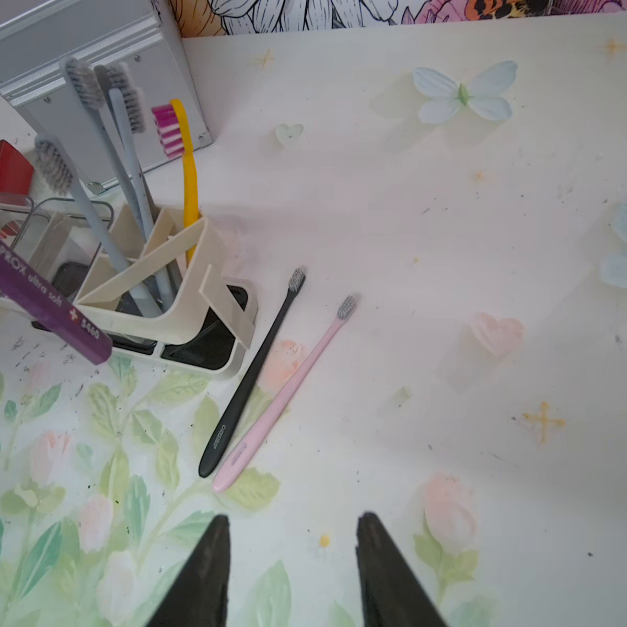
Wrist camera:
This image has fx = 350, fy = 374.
To grasp the black toothbrush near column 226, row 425, the jaws have to slide left.
Moving straight along its axis, the tool tip reaches the level of the black toothbrush after 16.1 cm.
